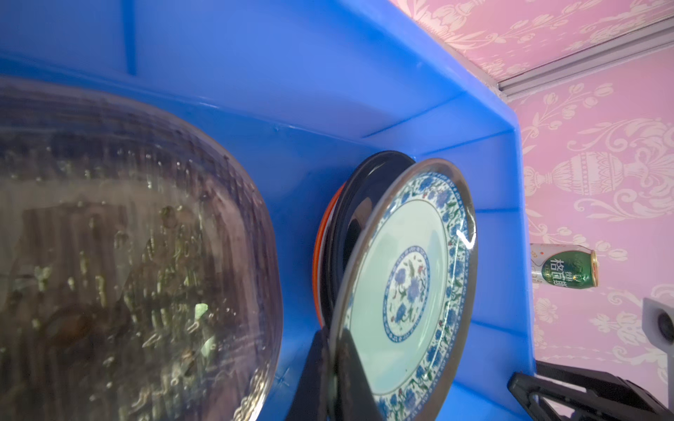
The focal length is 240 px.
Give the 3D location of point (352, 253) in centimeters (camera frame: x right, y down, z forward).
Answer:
(0.7, 1.6, 8.6)

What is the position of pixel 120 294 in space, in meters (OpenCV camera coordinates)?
(-0.079, 0.030, 0.087)

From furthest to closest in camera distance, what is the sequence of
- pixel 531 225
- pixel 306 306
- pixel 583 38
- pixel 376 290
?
1. pixel 531 225
2. pixel 583 38
3. pixel 306 306
4. pixel 376 290

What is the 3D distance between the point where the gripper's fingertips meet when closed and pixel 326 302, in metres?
0.040

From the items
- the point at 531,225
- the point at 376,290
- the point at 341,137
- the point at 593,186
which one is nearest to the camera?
the point at 376,290

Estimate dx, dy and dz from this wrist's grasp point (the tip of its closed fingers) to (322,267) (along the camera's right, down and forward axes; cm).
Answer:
(-0.6, -1.7, 4.6)

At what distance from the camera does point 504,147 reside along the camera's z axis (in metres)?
0.201

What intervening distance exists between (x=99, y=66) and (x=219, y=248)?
0.285 ft

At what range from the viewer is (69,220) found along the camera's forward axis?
7.7 cm

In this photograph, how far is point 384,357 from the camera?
0.132m

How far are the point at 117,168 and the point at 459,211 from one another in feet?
0.589

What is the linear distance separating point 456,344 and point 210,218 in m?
0.181

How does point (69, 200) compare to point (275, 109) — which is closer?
point (69, 200)

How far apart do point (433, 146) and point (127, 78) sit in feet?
0.736

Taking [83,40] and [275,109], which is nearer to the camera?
[83,40]

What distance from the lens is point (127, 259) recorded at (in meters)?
0.088

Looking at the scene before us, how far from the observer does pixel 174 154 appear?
0.094m

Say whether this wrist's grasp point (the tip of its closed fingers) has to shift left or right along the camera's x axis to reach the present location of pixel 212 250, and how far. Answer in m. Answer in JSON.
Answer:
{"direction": "left", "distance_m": 0.054}

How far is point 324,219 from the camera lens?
5.99 inches

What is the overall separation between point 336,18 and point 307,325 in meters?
0.165

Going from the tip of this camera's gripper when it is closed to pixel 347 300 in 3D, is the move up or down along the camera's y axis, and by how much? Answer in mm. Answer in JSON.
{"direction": "up", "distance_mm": 21}

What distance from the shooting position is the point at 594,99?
45.9 centimetres

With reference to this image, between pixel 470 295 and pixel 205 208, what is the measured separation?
18.8cm

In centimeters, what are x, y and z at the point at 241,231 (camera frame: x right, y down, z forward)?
(-4.4, 1.1, 11.2)

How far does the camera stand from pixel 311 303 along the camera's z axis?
0.560 ft

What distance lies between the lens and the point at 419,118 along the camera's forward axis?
168 mm

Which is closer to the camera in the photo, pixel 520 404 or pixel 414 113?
pixel 414 113
